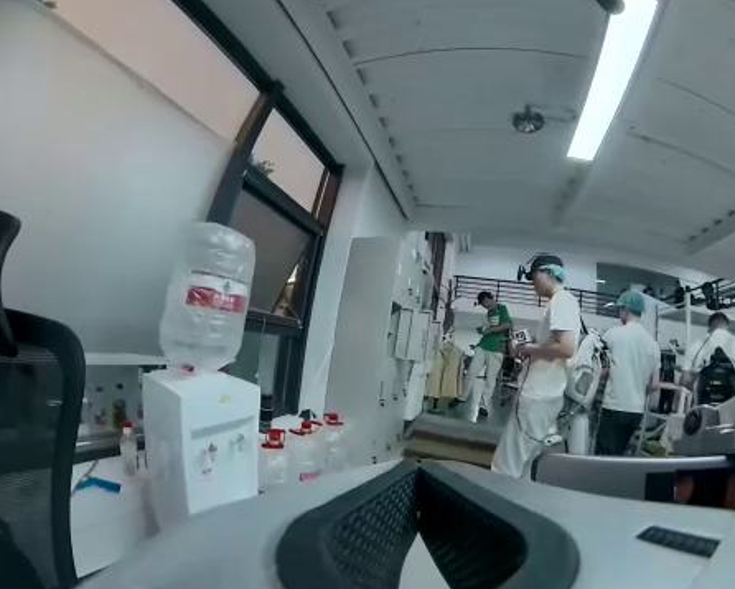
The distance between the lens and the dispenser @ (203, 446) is sixty-two centimetres.
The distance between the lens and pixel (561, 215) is two hundred thirty-seven centimetres.
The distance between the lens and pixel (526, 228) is two hundred seventy-four centimetres.
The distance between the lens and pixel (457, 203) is three hundred seven centimetres.
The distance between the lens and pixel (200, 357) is sixty-nine centimetres.
